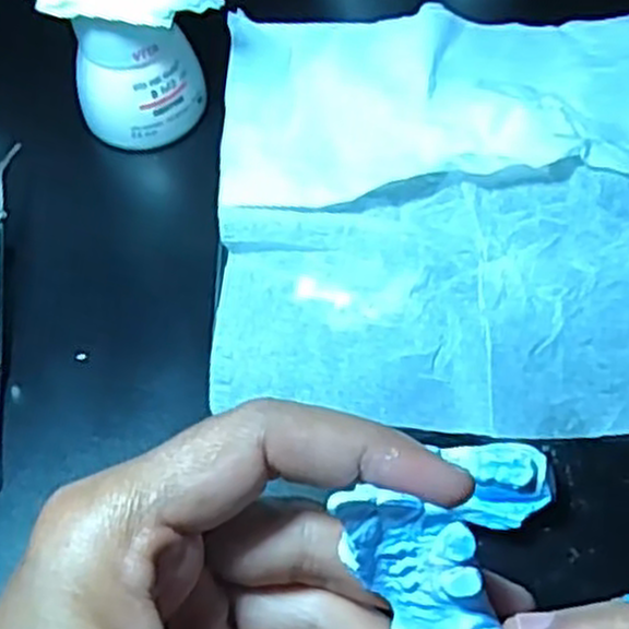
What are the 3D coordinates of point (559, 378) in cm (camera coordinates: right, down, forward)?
(7.8, 2.1, 27.9)

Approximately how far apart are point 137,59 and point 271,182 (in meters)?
0.070

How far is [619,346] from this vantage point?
27.8cm

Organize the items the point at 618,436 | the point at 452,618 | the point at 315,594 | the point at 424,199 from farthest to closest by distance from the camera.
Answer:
the point at 424,199 > the point at 618,436 > the point at 315,594 > the point at 452,618

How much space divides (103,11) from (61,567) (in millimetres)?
201

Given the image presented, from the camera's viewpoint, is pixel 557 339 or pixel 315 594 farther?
pixel 557 339

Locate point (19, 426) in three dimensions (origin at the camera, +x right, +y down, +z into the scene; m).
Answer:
(-0.102, 0.039, 0.292)

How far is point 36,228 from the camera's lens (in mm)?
344

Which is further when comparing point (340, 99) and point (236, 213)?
point (340, 99)

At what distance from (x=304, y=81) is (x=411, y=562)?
0.695 feet

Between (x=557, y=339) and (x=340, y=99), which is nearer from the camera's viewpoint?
(x=557, y=339)

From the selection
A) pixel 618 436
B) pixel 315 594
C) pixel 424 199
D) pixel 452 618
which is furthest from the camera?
pixel 424 199

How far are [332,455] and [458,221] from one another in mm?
148

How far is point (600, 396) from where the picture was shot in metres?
0.278

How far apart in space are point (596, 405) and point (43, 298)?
202 mm

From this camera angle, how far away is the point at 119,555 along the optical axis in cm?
16.8

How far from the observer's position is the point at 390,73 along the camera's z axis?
13.04 inches

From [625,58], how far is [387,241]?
4.65 inches

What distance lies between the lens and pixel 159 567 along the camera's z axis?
17.3cm

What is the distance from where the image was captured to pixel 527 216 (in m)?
0.306

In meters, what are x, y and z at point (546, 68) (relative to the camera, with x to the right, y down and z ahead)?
(0.085, -0.090, 0.333)

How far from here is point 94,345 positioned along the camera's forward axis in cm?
32.4

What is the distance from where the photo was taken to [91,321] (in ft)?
1.083
